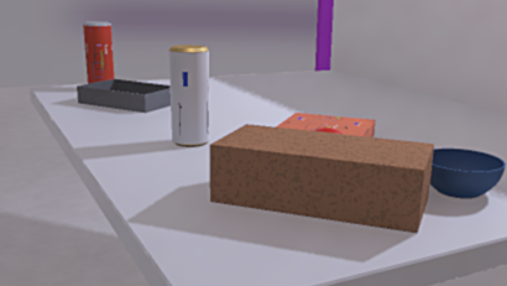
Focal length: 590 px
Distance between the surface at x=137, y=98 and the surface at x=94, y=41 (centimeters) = 22
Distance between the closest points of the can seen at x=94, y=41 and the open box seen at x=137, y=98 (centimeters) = 4
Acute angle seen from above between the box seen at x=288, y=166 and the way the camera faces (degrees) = 69
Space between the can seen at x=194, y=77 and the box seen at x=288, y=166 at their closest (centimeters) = 14
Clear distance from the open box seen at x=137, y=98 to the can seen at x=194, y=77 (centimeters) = 18
